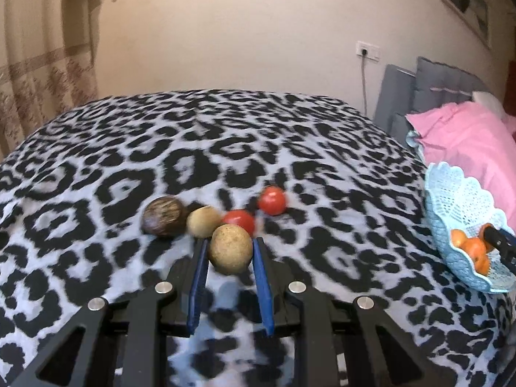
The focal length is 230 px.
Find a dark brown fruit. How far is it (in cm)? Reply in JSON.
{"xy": [166, 213], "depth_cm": 17.9}
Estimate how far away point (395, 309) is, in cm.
13.0
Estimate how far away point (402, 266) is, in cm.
16.2
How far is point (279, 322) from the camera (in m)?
0.064
